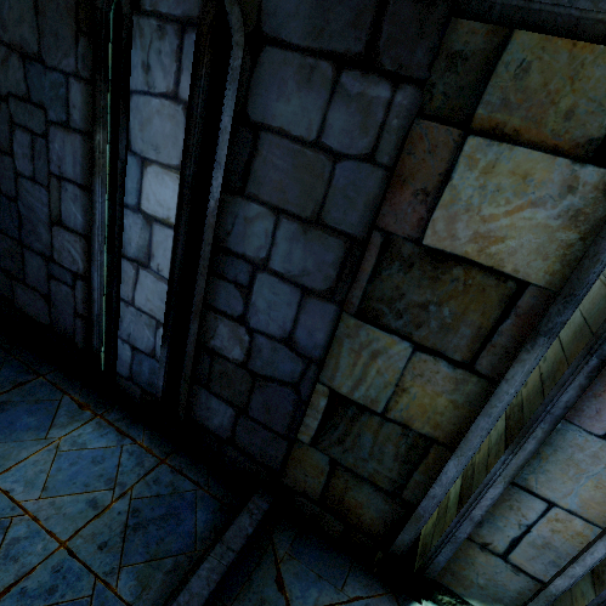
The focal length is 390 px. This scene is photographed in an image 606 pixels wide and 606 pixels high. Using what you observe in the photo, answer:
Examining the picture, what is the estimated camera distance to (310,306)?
2.87m

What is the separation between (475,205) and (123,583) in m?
3.47

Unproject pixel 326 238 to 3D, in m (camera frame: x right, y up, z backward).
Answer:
(0.15, 0.42, -2.68)

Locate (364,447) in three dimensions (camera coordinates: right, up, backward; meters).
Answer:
(0.49, -1.16, -3.04)

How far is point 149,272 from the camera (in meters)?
3.50

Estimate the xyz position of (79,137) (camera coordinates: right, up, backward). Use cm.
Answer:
(-193, 141, -340)

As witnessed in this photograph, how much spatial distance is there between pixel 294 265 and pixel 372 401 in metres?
1.17

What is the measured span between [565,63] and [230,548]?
3703 mm

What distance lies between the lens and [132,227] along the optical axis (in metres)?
3.43

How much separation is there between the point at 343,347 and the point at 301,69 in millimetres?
1812

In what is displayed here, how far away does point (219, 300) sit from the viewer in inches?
127

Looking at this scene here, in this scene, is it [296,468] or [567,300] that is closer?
[567,300]

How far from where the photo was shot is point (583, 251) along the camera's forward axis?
213 cm

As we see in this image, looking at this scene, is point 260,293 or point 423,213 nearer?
point 423,213

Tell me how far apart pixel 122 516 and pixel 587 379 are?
350 cm

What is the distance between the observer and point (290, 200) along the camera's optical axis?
2.72 metres

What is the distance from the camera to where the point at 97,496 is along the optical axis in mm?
3163

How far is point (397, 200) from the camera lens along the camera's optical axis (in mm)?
2454

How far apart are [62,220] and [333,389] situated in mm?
3098

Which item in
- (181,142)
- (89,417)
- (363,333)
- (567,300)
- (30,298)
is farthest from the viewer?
(30,298)

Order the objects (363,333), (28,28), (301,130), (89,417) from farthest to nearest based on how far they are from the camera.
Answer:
(89,417)
(28,28)
(363,333)
(301,130)

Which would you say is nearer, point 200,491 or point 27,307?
point 200,491

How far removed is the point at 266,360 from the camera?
319cm
